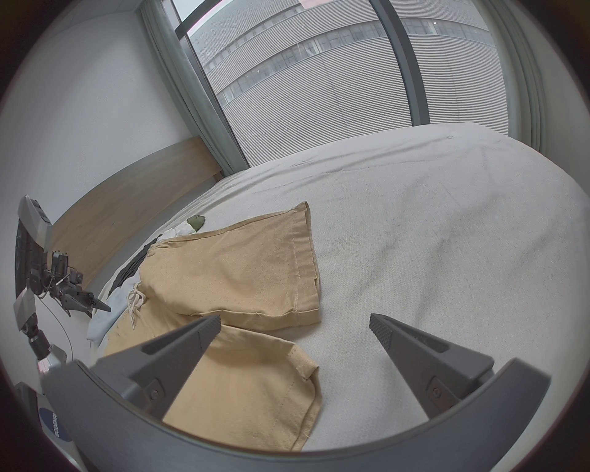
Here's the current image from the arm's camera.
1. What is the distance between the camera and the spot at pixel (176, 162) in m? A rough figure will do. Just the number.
0.98
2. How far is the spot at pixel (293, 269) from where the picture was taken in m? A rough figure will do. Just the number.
0.18
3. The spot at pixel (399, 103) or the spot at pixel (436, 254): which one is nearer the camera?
spot at pixel (436, 254)
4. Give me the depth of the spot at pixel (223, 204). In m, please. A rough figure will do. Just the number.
0.60
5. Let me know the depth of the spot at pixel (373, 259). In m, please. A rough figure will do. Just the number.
0.16
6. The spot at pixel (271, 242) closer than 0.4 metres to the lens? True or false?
True
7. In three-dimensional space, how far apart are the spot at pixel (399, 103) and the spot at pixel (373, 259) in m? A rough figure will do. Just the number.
1.19
